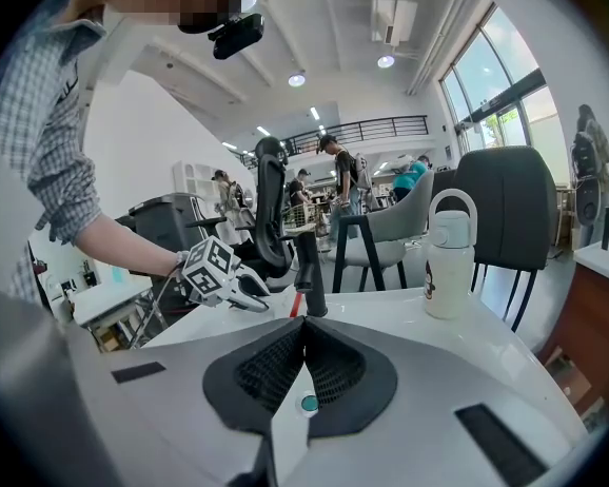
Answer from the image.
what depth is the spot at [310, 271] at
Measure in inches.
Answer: about 10 inches
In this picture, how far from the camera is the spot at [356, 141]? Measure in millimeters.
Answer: about 4428 millimeters
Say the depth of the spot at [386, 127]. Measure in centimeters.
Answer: about 405 centimeters
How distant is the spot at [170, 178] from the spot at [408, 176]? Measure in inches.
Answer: about 150 inches
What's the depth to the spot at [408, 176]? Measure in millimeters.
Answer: about 2104 millimeters
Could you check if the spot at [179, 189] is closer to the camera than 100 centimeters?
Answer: no
